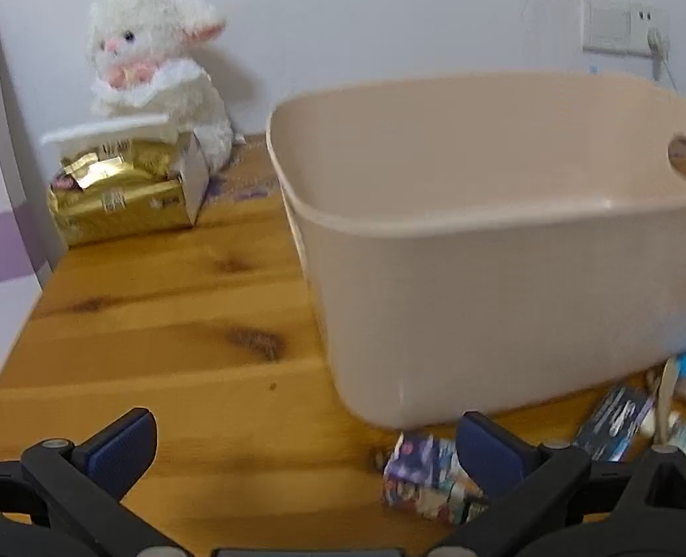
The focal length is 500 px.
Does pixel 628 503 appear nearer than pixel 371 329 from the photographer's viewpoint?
Yes

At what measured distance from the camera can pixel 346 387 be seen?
0.211m

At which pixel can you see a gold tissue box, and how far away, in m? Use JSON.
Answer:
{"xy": [122, 190], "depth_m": 0.396}

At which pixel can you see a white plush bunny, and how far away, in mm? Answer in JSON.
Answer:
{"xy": [155, 71], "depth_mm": 448}

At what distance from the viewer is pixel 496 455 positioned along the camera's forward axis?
0.112 meters

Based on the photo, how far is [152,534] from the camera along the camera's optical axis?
0.063 meters

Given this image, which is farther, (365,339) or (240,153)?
(240,153)

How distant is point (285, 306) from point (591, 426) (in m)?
0.199

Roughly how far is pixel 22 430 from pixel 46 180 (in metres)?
0.461

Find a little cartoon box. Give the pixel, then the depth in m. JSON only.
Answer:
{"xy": [424, 478], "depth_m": 0.182}

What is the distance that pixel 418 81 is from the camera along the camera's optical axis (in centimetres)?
31.4

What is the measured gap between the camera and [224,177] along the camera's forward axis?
0.503 meters

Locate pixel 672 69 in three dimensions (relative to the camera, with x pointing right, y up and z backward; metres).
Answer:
(0.544, 0.343, -0.623)

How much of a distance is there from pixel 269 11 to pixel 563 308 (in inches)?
20.24

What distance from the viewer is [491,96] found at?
1.074ft

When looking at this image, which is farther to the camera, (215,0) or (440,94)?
(215,0)

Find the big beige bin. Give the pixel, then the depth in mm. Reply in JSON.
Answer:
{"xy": [520, 263], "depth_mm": 158}

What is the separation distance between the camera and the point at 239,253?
1.235ft

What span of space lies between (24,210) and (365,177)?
18.18 inches

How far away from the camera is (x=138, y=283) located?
14.03 inches

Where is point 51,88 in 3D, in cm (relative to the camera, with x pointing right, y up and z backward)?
(-37.2, 25.2, -52.8)

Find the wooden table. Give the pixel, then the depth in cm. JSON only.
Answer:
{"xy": [189, 329], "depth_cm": 30.5}
